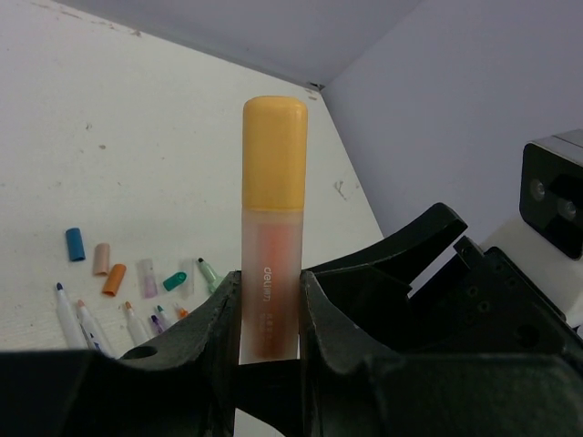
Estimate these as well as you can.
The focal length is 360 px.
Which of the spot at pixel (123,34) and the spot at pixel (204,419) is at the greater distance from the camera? The spot at pixel (123,34).
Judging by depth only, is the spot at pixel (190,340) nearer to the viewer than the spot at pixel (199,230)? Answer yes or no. Yes.
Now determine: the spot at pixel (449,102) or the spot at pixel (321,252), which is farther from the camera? The spot at pixel (449,102).
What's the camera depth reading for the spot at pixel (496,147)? 66.4 cm.
